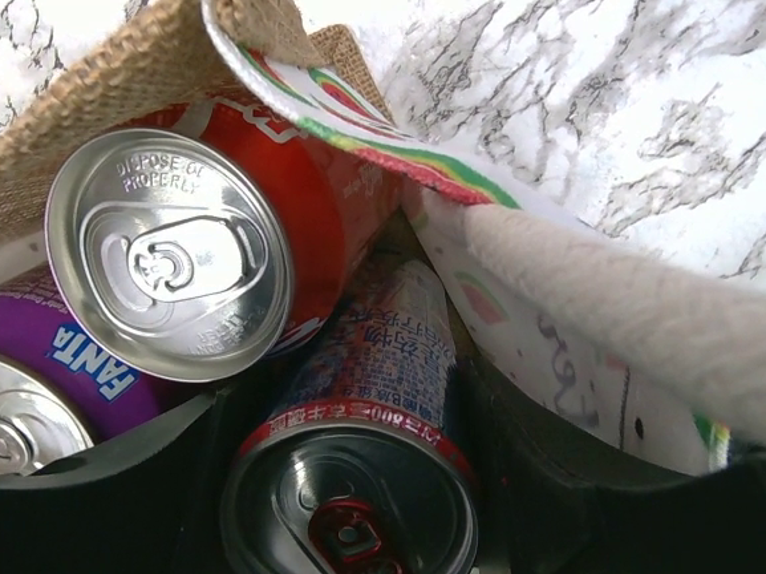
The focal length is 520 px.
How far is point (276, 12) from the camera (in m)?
0.082
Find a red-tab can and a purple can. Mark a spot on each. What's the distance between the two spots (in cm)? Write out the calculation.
Red-tab can: pixel (349, 506), depth ≈ 9.7 cm
Purple can: pixel (45, 393), depth ≈ 11.6 cm
Offset across the image ≈ 7.2 cm
Depth offset = 11.6 - 9.7 = 1.9 cm
Total distance = √(offset across the image² + depth offset²) = √(7.2² + 1.9²) = 7.4 cm
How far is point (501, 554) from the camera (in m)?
0.095
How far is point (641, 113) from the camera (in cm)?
19.9
